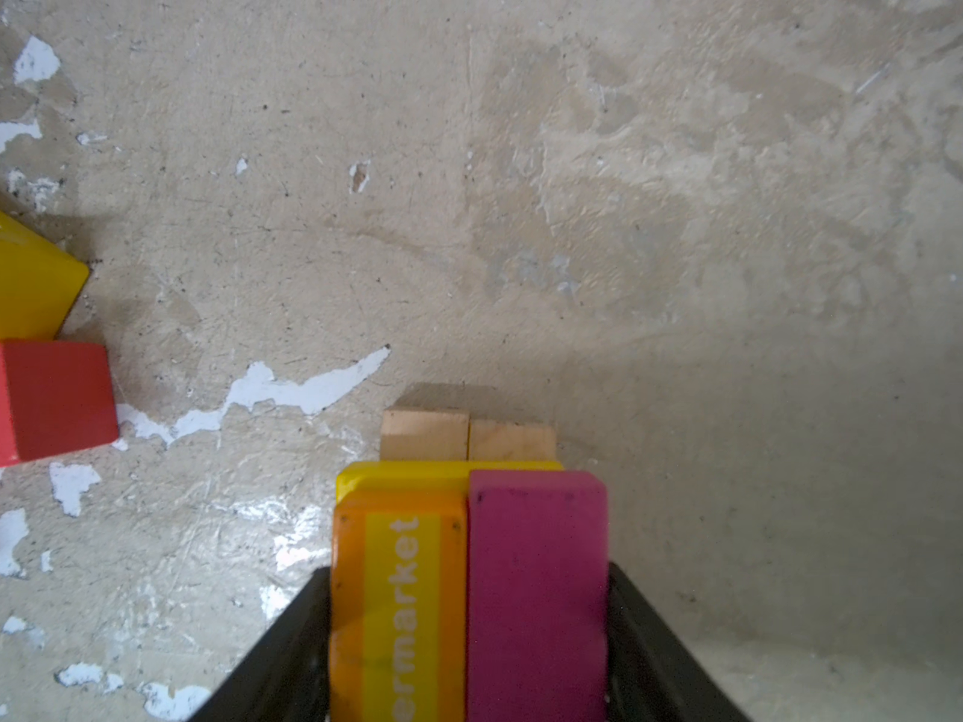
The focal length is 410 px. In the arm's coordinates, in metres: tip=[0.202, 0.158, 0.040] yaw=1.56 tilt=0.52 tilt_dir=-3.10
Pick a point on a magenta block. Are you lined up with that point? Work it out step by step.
Magenta block: pixel (537, 515)
Going straight down, the gripper lands at: (457, 591)
Error right in the image ≈ 0.017 m
Error up in the image ≈ 0.020 m
Image right, in the arm's axes = (cos(yaw), sin(yaw)) = (cos(1.56), sin(1.56)) = (0.011, 1.000)
Image up, in the arm's axes = (-sin(yaw), cos(yaw)) = (-1.000, 0.011)
Move = error right · image right + error up · image up = 0.017 · (0.011, 1.000) + 0.020 · (-1.000, 0.011) = (-0.020, 0.017) m
Target = tip + move = (0.202, 0.158) + (-0.020, 0.017) = (0.182, 0.175) m
Length of the move = √((-0.020)² + 0.017²) = 0.026 m
Lined up (within 0.02 m)? 0.026 ≥ 0.02, so no
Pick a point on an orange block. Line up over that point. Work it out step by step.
Orange block: pixel (401, 532)
Going straight down, the gripper lands at: (457, 591)
Error right in the image ≈ -0.011 m
Error up in the image ≈ 0.017 m
Image right, in the arm's axes = (cos(yaw), sin(yaw)) = (cos(1.56), sin(1.56)) = (0.011, 1.000)
Image up, in the arm's axes = (-sin(yaw), cos(yaw)) = (-1.000, 0.011)
Move = error right · image right + error up · image up = -0.011 · (0.011, 1.000) + 0.017 · (-1.000, 0.011) = (-0.017, -0.011) m
Target = tip + move = (0.202, 0.158) + (-0.017, -0.011) = (0.185, 0.147) m
Length of the move = √((-0.017)² + (-0.011)²) = 0.02025 m
Lined up before the move (within 0.02 m)? 0.02025 ≥ 0.02, so no
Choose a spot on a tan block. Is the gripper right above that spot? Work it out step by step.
Tan block: pixel (425, 434)
Going straight down, the gripper lands at: (457, 591)
Error right in the image ≈ -0.009 m
Error up in the image ≈ 0.032 m
Image right, in the arm's axes = (cos(yaw), sin(yaw)) = (cos(1.56), sin(1.56)) = (0.011, 1.000)
Image up, in the arm's axes = (-sin(yaw), cos(yaw)) = (-1.000, 0.011)
Move = error right · image right + error up · image up = -0.009 · (0.011, 1.000) + 0.032 · (-1.000, 0.011) = (-0.032, -0.009) m
Target = tip + move = (0.202, 0.158) + (-0.032, -0.009) = (0.170, 0.149) m
Length of the move = √((-0.032)² + (-0.009)²) = 0.033 m
Lined up (within 0.02 m)? 0.033 ≥ 0.02, so no
